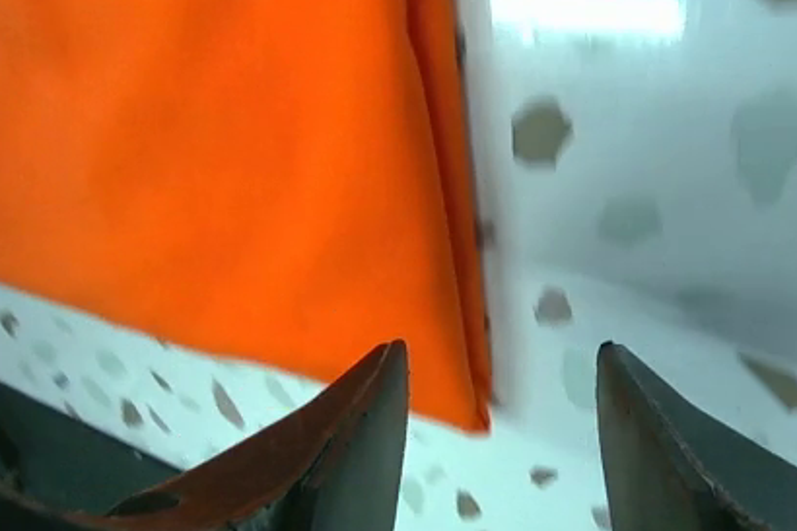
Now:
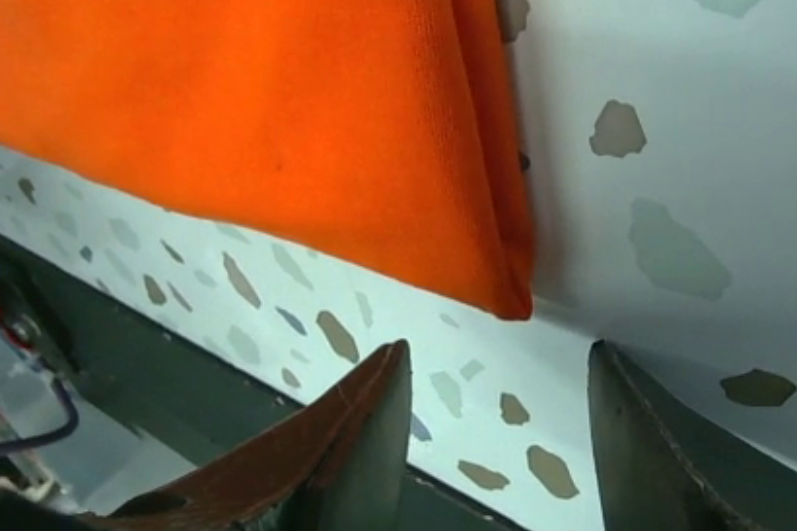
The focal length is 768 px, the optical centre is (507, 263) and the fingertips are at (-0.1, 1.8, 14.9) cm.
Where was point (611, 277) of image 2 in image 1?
[549, 401]
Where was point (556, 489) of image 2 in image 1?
out of view
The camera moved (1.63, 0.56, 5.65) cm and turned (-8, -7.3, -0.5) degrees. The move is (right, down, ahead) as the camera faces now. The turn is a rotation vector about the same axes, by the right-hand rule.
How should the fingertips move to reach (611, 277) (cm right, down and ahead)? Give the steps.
In image 1: (549, 401)
Lens distortion: small
Corrected for the turn = (549, 401) rotated by (8, 7.3, 0.5) degrees = (646, 294)
Disparity in x = 646 - 611 = 35 px
Pixels from centre = 646 - 507 = 139 px
Depth = (focal length · move right - pixels from centre · move ahead) / disparity = (768 · 1.63 - 139 · 5.65) / 35 = (1251.84 - 785.35) / 35 = 466.49 / 35 = 13.3 cm
Right of the camera = (x - centre x) · depth / focal length = (611 - 507) · 13.3 / 768 = 1.8 cm
Down from the camera = (y - centre y) · depth / focal length = (277 - 263) · 13.3 / 768 = 0.2 cm
Offset = (right, down, depth) - fingertips = (1.8, 0.2, 13.3) - (-0.1, 1.8, 14.9) = (1.9, -1.6, -1.6) cm
Between the fingers? no
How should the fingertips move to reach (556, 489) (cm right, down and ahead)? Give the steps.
In image 1: out of view, so can't triangulate
Estimated depth ≈ 19.4 cm
Right of the camera = (x - centre x) · depth / focal length = (556 - 507) · 19.4 / 768 = 1.2 cm
Down from the camera = (y - centre y) · depth / focal length = (489 - 263) · 19.4 / 768 = 5.7 cm
Offset = (right, down, depth) - fingertips = (1.2, 5.7, 19.4) - (-0.1, 1.8, 14.9) = (1.3, 3.9, 4.5) cm
Between the fingers? no
